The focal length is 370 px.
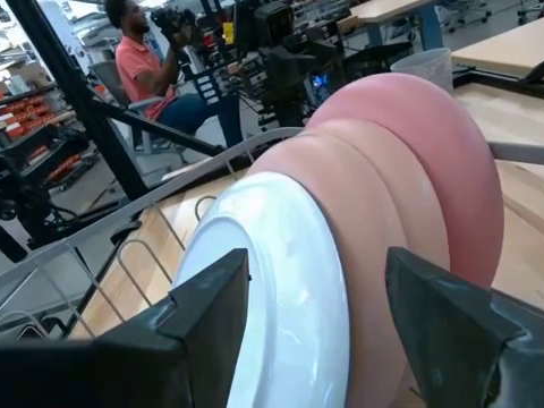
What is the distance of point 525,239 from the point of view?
283 mm

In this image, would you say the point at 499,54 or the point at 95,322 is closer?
the point at 95,322

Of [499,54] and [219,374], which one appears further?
[499,54]

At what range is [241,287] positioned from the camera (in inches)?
3.57

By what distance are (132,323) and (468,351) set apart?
0.202 ft

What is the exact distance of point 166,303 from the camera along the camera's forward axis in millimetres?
72

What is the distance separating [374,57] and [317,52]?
2.218 metres

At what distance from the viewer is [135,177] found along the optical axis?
0.791 m

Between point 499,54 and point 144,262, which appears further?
point 499,54

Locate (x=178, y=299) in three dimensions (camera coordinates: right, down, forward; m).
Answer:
(-0.018, 0.019, 0.072)

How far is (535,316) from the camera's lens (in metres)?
0.061

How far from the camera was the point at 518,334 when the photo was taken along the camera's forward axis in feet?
0.184

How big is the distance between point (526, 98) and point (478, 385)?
1.996 ft

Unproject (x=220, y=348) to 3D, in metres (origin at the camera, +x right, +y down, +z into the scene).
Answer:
(-0.010, 0.029, 0.075)

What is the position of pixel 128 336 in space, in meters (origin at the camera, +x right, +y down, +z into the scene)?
(-0.023, 0.021, 0.059)

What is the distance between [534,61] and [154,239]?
2.249 ft

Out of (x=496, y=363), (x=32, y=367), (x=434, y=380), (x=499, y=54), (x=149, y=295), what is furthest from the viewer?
(x=499, y=54)

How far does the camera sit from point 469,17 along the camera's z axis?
355.3 cm

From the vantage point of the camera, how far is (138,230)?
0.625m

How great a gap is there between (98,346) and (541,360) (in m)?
0.057

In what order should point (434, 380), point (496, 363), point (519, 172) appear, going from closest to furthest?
point (496, 363) → point (434, 380) → point (519, 172)

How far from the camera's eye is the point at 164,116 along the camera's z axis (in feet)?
8.775

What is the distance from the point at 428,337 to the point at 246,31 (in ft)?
1.779
